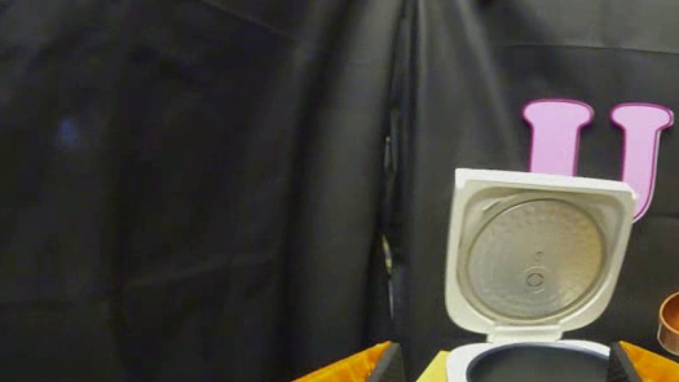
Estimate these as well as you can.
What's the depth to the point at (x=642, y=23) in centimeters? Estimated at 61.2 centimetres.
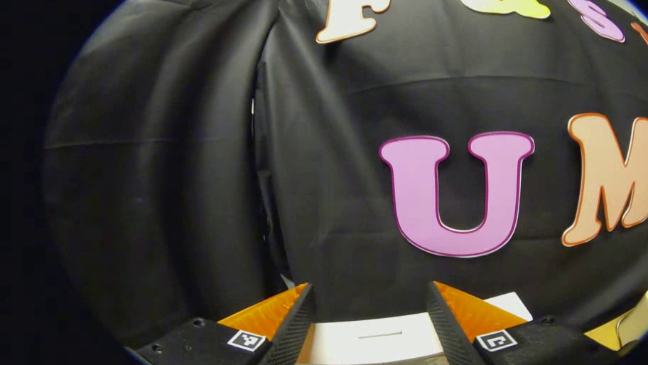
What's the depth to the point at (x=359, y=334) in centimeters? Estimated at 11.1 centimetres.
